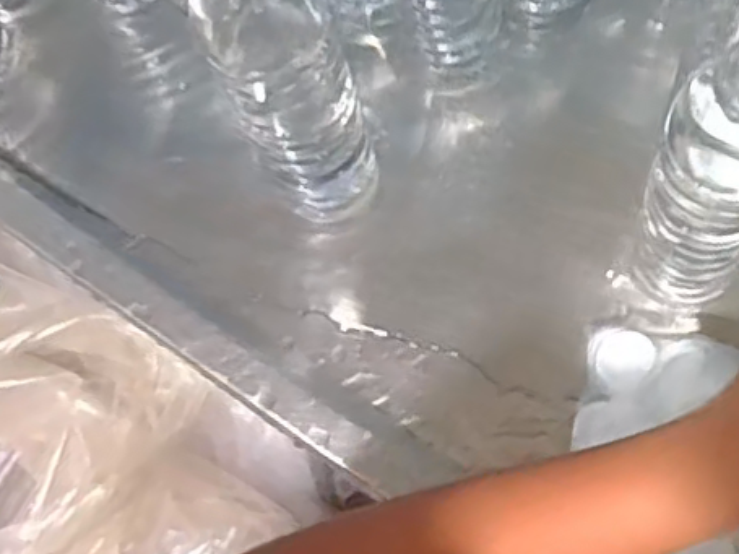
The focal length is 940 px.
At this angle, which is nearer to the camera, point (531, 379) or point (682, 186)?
point (682, 186)

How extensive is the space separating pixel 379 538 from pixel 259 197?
0.983 ft

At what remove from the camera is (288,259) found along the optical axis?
57.5 centimetres

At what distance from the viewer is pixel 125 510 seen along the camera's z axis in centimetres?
81.0

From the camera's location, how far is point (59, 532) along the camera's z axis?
0.774m

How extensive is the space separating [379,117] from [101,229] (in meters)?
0.176

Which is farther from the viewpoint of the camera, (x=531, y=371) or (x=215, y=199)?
(x=215, y=199)

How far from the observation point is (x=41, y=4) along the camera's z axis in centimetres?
65.8

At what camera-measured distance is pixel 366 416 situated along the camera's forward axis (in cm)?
51.5

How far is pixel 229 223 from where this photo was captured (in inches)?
23.30

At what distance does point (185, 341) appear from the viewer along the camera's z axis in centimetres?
54.7

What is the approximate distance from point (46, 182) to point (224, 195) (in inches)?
3.99

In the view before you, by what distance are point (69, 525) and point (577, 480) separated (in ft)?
1.798

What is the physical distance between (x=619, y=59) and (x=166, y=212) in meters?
0.305

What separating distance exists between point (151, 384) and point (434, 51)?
1.424ft

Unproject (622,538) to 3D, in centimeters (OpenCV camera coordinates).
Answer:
(9.1, 9.4, 32.5)

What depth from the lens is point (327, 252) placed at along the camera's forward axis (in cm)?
57.9

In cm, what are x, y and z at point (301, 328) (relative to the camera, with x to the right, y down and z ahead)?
(-3.6, 3.0, 54.9)

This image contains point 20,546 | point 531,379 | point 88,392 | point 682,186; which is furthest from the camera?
point 88,392

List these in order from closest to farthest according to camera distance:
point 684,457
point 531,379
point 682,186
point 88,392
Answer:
1. point 684,457
2. point 682,186
3. point 531,379
4. point 88,392

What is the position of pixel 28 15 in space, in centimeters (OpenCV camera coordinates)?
(-21.2, -16.6, 65.4)

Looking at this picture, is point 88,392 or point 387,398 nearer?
point 387,398

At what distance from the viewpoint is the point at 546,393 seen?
0.511m
